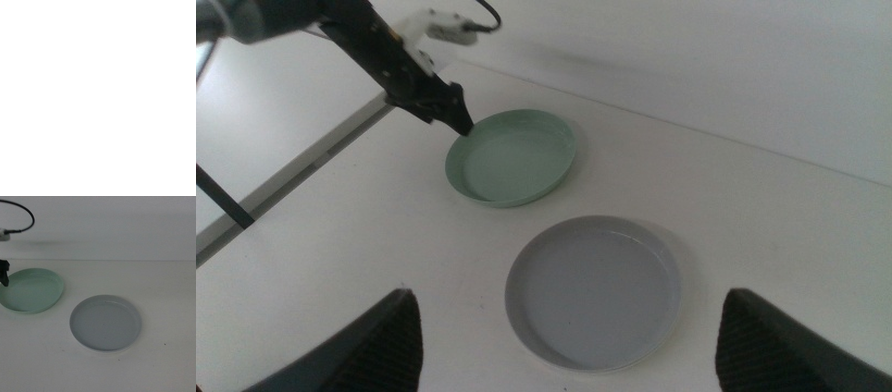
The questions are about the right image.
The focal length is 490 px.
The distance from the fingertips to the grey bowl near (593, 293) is 0.412 m.
